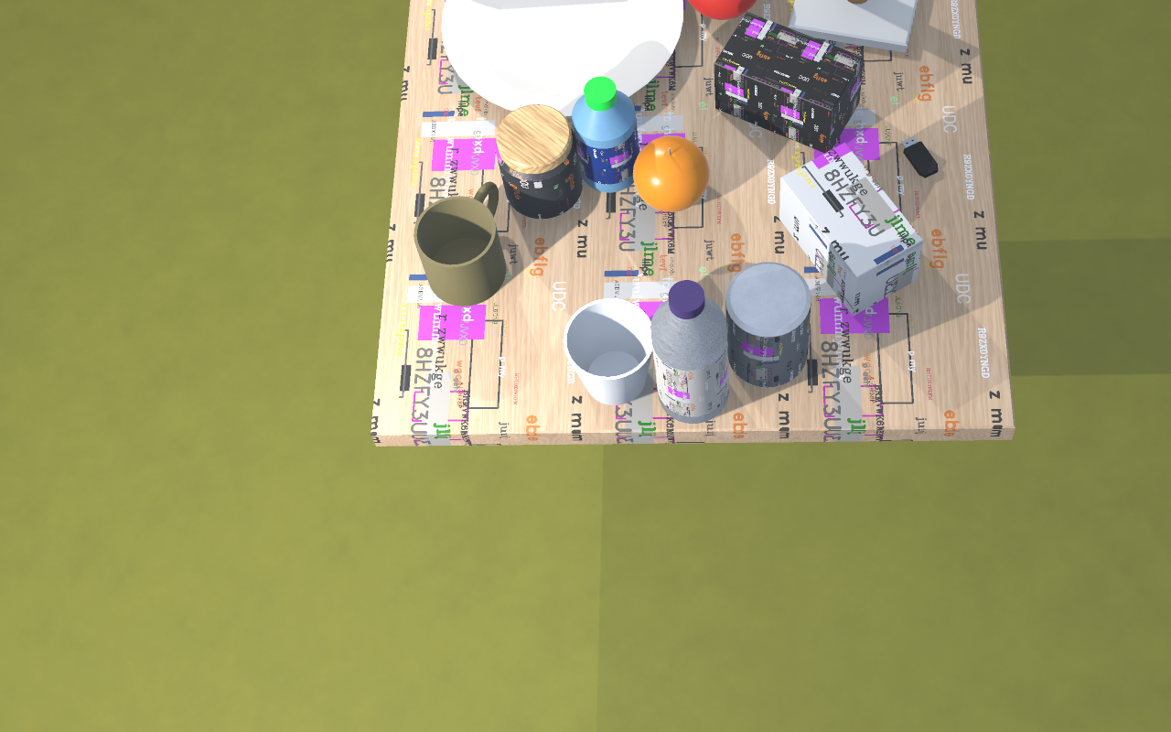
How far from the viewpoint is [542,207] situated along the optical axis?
64.38 inches

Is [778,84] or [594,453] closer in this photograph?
[778,84]

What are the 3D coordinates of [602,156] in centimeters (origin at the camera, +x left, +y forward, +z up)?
(-1.6, 161.1, 19.8)

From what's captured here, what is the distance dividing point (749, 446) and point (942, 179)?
75.9 cm

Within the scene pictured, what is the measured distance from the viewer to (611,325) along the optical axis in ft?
5.096

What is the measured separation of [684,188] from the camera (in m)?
1.601

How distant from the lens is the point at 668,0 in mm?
1743

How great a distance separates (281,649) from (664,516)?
1.775 feet

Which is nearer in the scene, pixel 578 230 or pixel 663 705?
pixel 578 230

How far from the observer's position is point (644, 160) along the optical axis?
1.609 m

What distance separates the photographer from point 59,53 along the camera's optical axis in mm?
2741

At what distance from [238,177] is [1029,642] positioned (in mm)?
1343

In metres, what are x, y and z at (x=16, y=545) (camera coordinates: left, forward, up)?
(0.790, 2.363, -0.250)

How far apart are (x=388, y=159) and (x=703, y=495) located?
0.731 metres

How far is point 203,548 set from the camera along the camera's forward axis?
233.7 centimetres

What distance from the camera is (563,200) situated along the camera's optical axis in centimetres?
163.7

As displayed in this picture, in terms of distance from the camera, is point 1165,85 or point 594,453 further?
point 1165,85
